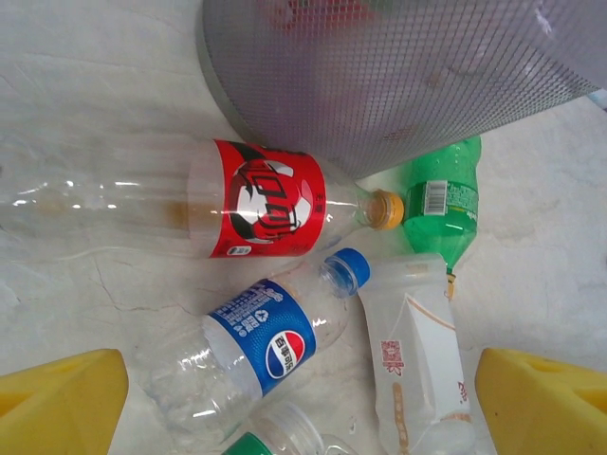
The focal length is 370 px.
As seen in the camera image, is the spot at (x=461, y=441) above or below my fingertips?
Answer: Below.
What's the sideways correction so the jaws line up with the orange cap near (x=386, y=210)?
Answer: Right: 0.066 m.
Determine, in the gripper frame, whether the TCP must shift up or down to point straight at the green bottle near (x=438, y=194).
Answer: Down.
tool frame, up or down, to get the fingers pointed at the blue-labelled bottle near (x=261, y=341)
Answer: Down.
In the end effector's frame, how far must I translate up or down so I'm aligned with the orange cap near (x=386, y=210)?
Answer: Down: 0.039 m.
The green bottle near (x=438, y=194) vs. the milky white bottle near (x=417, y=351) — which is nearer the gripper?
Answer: The milky white bottle.
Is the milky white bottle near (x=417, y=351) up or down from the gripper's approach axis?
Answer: Down.
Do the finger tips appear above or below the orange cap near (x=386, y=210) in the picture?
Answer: Below.
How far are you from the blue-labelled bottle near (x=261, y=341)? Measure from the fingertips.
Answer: 0.105 m.
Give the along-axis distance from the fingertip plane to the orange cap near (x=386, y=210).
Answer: 0.190 m.
